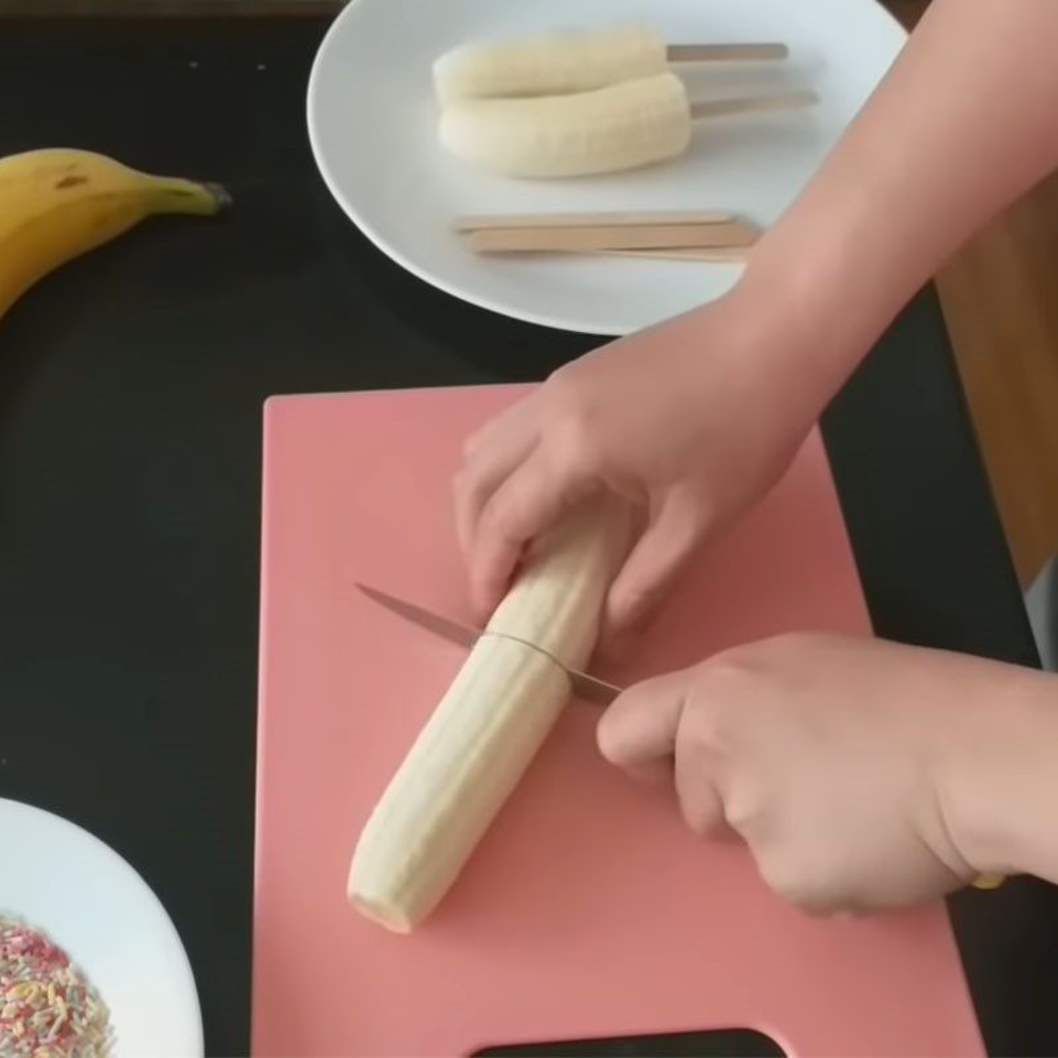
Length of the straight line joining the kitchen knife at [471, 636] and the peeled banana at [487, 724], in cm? 4.4 centimeters.
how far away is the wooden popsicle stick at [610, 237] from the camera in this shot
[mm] 833 millimeters.
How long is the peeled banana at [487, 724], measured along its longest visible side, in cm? 15.5 centimeters.
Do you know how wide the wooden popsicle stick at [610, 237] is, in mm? 8 millimeters.
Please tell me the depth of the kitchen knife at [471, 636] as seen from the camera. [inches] 28.7 inches.
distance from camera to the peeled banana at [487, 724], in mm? 694 millimeters.
